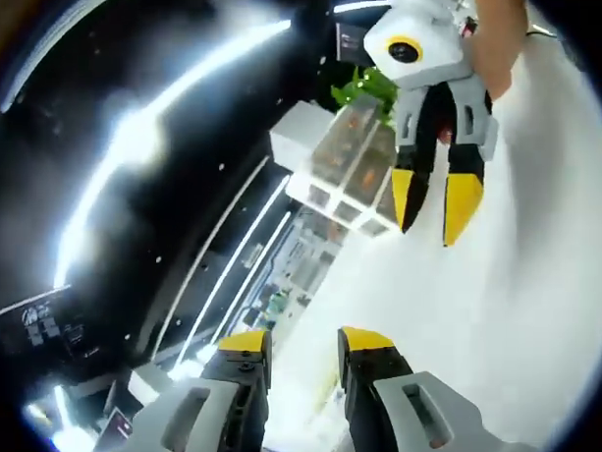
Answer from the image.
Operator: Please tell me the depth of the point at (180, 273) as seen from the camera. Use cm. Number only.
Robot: 307.0
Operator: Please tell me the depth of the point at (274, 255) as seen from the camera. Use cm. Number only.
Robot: 558.5
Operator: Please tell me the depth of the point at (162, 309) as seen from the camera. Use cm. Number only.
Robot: 285.6
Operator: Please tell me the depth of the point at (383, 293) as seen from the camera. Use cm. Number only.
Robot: 29.5
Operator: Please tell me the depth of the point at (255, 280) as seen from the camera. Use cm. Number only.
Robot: 538.1
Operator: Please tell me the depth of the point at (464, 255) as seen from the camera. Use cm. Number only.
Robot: 15.4
